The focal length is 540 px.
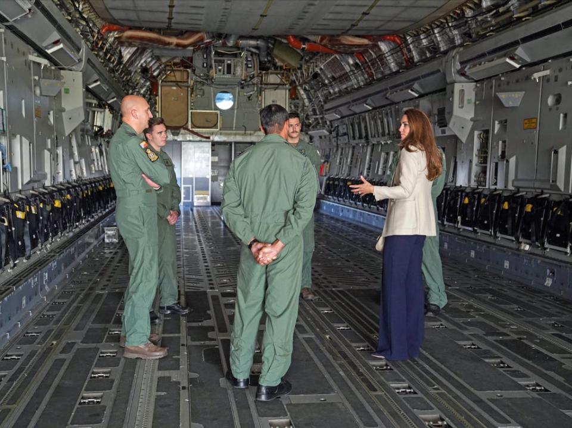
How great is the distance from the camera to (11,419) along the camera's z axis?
3289 mm

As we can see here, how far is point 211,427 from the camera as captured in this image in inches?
128

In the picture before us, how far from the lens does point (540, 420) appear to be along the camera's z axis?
3.44 meters

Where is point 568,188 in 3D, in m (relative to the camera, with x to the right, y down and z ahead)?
(3.58, -0.32, 6.86)

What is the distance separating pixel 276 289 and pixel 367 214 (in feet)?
35.0

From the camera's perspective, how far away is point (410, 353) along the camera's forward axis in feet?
14.7

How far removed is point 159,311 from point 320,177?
13531 mm

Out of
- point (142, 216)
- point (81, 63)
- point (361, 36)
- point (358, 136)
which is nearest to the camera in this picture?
point (142, 216)

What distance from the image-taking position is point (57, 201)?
739 cm

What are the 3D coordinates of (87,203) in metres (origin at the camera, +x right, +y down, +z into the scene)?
(-3.53, -0.18, 9.62)

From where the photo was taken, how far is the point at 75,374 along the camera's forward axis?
404 centimetres

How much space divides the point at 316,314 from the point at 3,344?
2978 mm

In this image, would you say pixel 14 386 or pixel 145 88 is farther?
pixel 145 88

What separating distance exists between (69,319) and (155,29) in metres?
8.74

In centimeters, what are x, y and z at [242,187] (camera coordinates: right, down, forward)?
(-29, -18, 362)

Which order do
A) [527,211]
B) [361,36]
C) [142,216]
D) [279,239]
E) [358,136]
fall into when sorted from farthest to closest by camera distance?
[358,136]
[361,36]
[527,211]
[142,216]
[279,239]

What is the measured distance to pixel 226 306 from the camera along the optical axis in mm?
6020

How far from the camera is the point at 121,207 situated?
171 inches

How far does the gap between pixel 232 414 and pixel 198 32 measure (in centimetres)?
1136

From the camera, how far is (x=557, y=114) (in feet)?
23.5

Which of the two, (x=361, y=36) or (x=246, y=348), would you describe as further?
(x=361, y=36)

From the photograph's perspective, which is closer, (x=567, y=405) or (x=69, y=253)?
(x=567, y=405)

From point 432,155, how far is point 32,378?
3.41m
